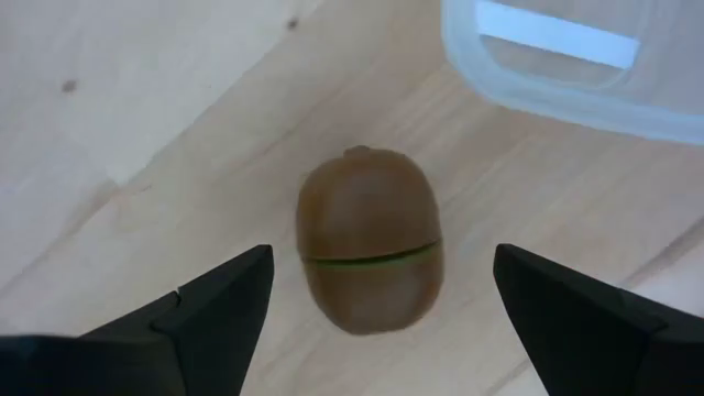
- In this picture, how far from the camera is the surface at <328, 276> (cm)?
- roughly 11.4 centimeters
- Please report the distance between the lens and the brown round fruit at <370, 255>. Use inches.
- roughly 4.3 inches
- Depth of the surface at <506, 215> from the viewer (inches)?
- roughly 6.3 inches
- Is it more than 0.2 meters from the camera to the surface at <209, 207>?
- no
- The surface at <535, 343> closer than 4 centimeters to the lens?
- no
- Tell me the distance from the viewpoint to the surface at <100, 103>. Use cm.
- roughly 13.1 centimeters
